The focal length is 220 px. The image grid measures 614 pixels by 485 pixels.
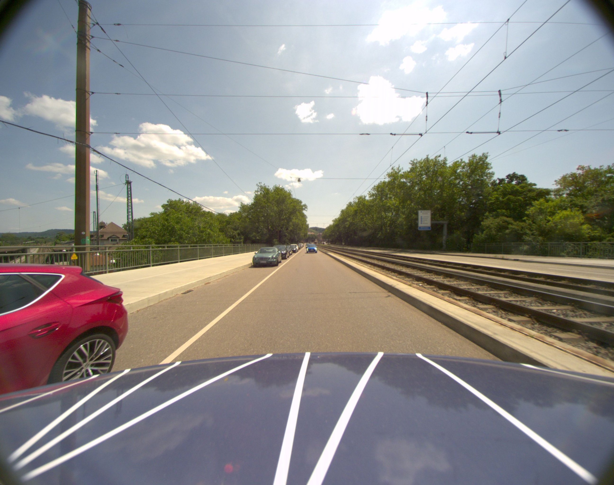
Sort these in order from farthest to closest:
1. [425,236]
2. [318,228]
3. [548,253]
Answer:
[318,228] → [425,236] → [548,253]

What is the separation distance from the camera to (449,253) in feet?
89.3

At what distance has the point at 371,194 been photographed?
61.7 m

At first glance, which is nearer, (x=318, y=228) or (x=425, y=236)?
(x=425, y=236)

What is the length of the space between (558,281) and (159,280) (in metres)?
14.4

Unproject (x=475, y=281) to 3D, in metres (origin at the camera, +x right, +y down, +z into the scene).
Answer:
(5.87, 1.27, 7.56)

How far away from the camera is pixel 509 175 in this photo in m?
32.8

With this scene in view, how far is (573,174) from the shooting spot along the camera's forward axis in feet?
81.7

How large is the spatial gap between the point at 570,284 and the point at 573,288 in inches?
8.7

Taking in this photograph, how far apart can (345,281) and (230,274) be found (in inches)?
244

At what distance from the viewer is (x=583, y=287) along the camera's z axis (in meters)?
6.50

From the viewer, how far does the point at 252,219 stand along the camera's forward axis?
49796 mm

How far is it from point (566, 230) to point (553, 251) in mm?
2507

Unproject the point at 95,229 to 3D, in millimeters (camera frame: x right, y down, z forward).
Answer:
(-59140, -4295, 59966)

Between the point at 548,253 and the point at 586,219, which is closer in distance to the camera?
the point at 548,253

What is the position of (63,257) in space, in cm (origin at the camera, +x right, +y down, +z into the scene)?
(-871, 45, 767)

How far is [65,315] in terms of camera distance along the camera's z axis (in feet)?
7.18

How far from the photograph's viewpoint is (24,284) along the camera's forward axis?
83.7 inches

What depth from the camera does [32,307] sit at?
6.40 feet

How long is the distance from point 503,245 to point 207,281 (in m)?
28.9

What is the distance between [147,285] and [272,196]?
1809 inches

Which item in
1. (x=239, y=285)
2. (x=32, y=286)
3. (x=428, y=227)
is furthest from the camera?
(x=428, y=227)

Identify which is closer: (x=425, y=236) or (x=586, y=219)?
(x=586, y=219)
